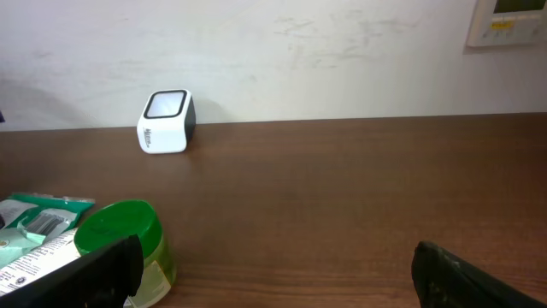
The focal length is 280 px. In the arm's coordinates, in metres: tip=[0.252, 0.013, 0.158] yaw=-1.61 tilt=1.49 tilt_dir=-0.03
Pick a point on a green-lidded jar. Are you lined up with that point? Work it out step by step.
Green-lidded jar: at (128, 218)
Spot straight below the gripper: below the image
Gap right in the image ≈ -0.134 m
Gap up in the image ≈ 0.119 m
Image right, in the arm's axes = (cos(yaw), sin(yaw)) = (cos(-1.61), sin(-1.61)) = (-0.039, -0.999)
Image up, in the arm's axes = (-sin(yaw), cos(yaw)) = (0.999, -0.039)
Move = gap right × image right + gap up × image up = -0.134 × (-0.039, -0.999) + 0.119 × (0.999, -0.039) = (0.124, 0.129) m
Target = tip + move = (0.252, 0.013) + (0.124, 0.129) = (0.376, 0.142) m
Distance to move = √(0.124² + 0.129²) = 0.179 m
Lined up (within 0.02 m)? 0.179 ≥ 0.02, so no
